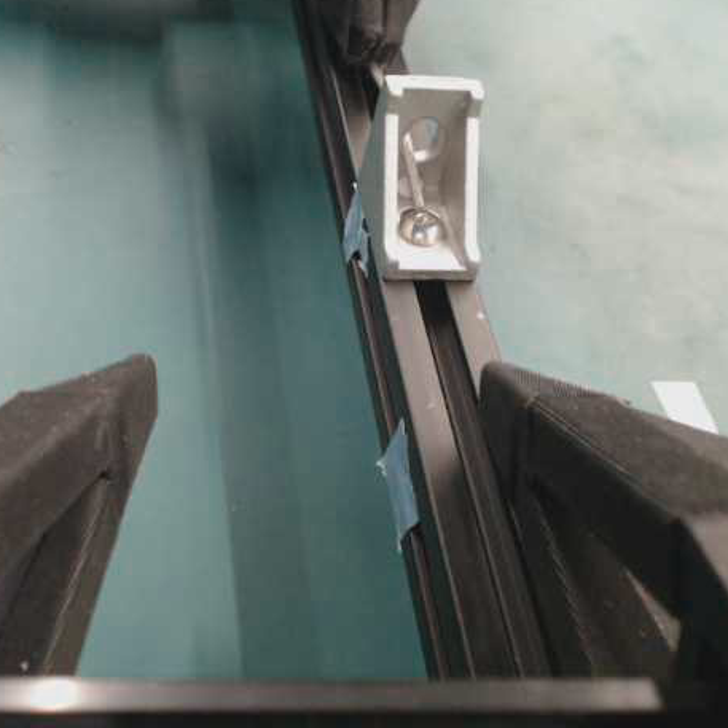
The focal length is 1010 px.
I'd like the real length of the small silver-white angle bracket, please.
0.038 m.

how wide would u say the small silver-white angle bracket is
0.024 m.

Need depth of the small silver-white angle bracket from the camera.
0.203 m.

